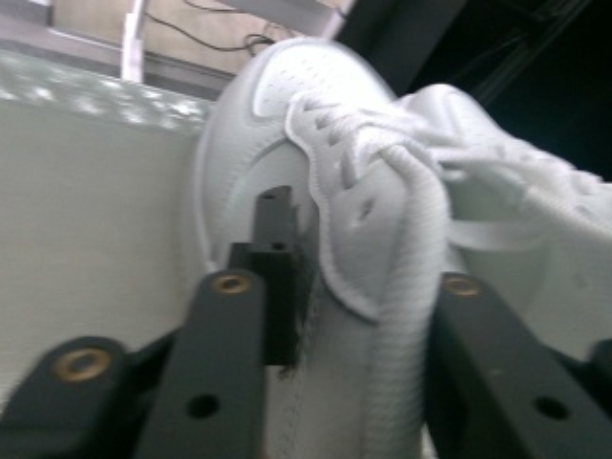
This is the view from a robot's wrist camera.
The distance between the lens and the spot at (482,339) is 64 millimeters.
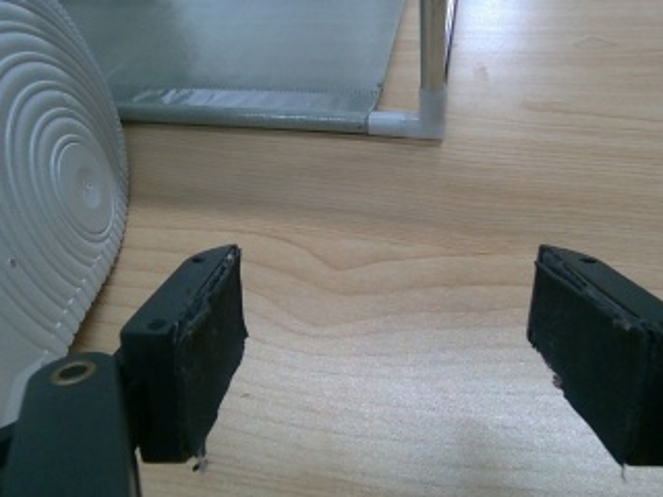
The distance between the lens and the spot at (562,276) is 85 millimeters.
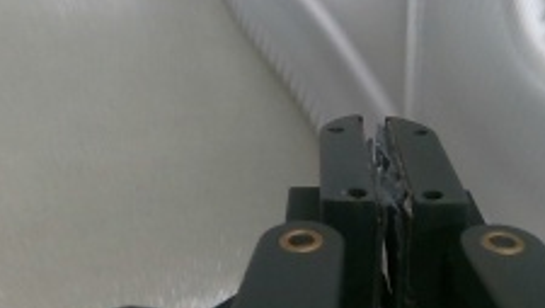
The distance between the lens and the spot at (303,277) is 68 millimeters.
